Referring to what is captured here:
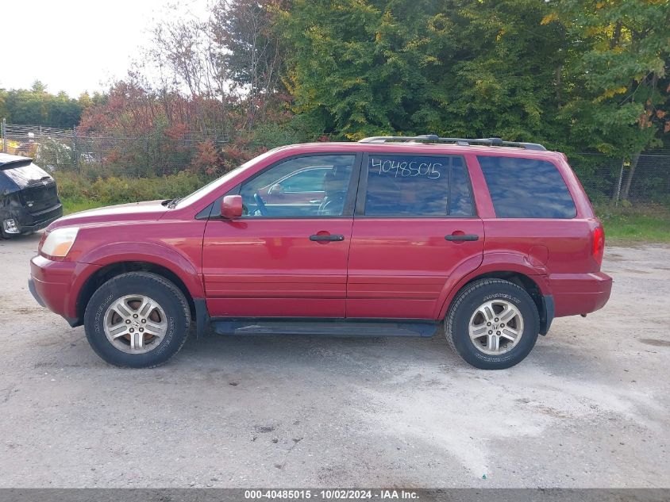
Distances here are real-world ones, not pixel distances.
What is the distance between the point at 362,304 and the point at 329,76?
39.2 feet

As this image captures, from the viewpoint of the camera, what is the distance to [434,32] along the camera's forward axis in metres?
14.6

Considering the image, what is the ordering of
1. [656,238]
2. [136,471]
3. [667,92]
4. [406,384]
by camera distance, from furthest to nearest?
[667,92]
[656,238]
[406,384]
[136,471]

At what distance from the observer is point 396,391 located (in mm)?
4187

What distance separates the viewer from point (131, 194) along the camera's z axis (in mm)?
14441

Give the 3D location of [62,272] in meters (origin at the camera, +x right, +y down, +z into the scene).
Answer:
(-2.17, 0.17, 4.39)

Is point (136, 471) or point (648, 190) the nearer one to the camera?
point (136, 471)

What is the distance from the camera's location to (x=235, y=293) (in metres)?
4.47

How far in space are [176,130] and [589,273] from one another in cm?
1343

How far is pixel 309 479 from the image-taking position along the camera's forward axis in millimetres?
3024

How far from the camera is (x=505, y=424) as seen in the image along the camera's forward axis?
3.72 m

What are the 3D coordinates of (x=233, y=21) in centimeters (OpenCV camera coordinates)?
(-317, -719, 1731)

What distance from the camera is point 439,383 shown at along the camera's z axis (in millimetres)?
4367

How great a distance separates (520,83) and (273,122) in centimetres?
733

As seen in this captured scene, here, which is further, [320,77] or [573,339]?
[320,77]

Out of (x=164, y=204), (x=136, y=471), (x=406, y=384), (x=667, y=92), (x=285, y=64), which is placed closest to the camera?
(x=136, y=471)

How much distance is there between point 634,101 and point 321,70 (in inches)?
331

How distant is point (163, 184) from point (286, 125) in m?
4.30

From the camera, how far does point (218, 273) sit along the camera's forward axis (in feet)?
14.5

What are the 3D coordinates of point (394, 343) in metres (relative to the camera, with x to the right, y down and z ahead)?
(0.57, 0.89, 5.29)

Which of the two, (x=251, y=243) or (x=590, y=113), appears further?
(x=590, y=113)

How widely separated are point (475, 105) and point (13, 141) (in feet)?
45.9

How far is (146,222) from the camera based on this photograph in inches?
175
